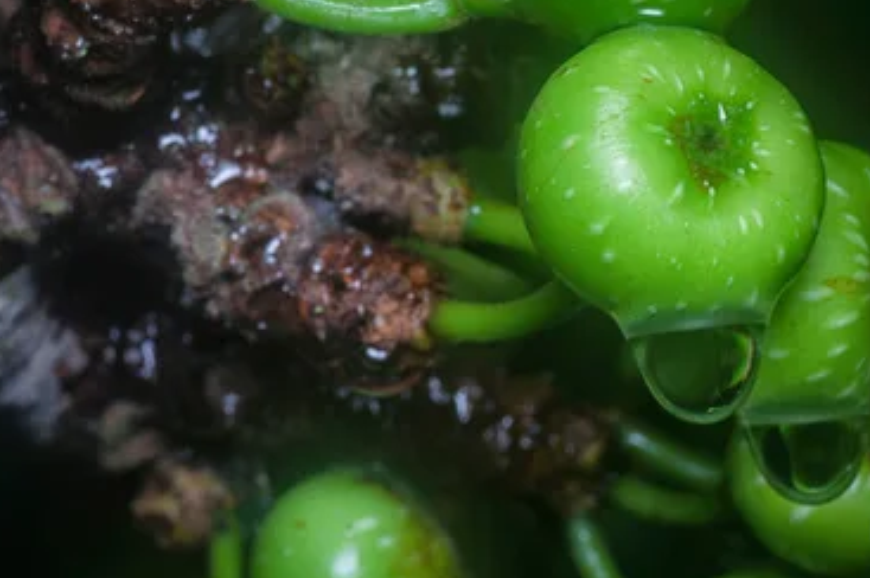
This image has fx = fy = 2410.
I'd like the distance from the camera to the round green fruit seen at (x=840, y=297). Its depth is about 11.5 cm.
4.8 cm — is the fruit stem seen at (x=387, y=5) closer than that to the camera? Nope.
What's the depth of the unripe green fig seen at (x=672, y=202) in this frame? 10.4 cm.
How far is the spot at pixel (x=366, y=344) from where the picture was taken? 12.0 cm or so.
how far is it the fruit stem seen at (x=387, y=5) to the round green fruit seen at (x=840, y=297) It's about 2.6 cm.
